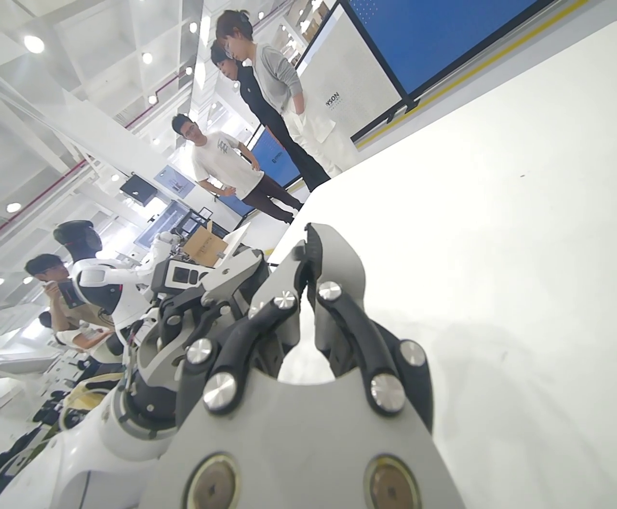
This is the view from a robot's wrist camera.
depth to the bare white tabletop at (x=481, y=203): 24 cm
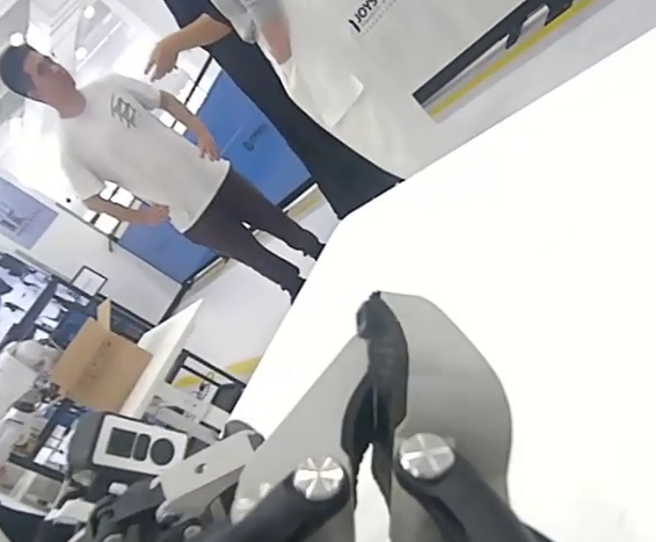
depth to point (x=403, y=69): 281 cm
